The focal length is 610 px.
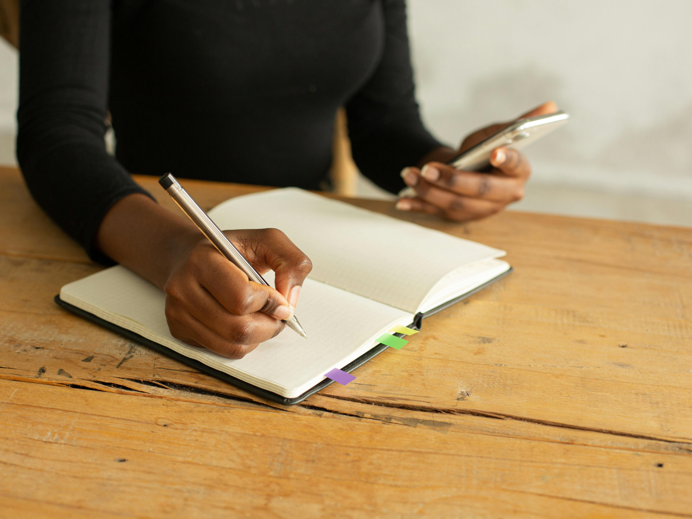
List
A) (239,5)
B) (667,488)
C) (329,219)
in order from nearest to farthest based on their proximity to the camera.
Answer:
(667,488), (329,219), (239,5)

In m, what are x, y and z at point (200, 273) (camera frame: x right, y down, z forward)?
(-0.12, 0.01, 0.51)

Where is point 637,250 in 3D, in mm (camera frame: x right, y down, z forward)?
(403, -13, 848)

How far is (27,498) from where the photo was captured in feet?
1.26

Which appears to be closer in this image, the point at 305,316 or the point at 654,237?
the point at 305,316

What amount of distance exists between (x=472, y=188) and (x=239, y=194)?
0.36m

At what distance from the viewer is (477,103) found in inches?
116

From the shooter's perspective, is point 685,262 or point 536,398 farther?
point 685,262

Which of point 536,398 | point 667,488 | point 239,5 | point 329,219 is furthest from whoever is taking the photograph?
point 239,5

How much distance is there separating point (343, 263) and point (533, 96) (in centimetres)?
250

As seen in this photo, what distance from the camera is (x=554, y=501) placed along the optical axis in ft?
1.33

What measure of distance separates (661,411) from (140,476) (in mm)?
411

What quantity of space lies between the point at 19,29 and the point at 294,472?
79 centimetres

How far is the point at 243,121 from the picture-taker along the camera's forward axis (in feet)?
3.74

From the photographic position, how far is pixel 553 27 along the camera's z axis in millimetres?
2720

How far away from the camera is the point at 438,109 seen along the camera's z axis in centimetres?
300

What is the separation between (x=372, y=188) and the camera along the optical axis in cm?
312

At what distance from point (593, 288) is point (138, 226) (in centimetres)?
53

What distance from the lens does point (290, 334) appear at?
1.83 feet

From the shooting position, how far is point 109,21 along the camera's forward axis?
2.86 feet

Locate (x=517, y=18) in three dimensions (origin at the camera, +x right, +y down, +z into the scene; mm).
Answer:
(767, -1076, 2726)

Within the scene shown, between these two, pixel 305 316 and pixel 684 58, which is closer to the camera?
pixel 305 316

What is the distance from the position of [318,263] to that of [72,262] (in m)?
0.30
